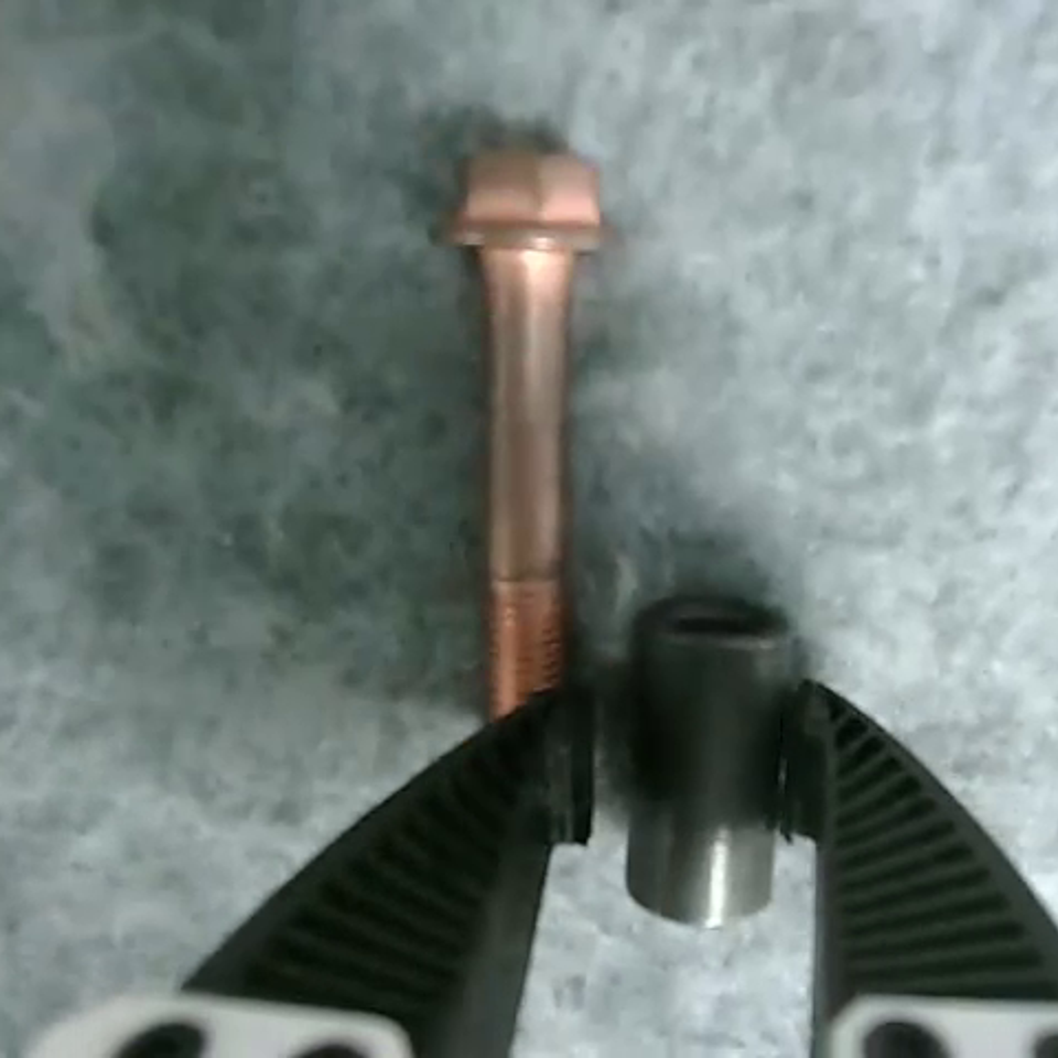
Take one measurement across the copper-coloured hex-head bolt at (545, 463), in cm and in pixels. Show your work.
Real span ≈ 5.7 cm
Edges: (520, 154), (562, 665)
Span in the image = sqrt((562 - 520)^2 + (665 - 154)^2) = 513 px
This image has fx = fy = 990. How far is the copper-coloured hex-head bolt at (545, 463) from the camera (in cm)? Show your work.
Distance from the camera = focal length * real span / span in the image = 990 * 5.7 / 513 = 11.0 cm
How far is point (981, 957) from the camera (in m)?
0.082
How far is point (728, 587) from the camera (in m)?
0.120
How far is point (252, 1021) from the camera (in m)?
0.070
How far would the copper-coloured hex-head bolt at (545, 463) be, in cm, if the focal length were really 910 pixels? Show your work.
Distance from the camera = focal length * real span / span in the image = 910 * 5.7 / 513 = 10.1 cm
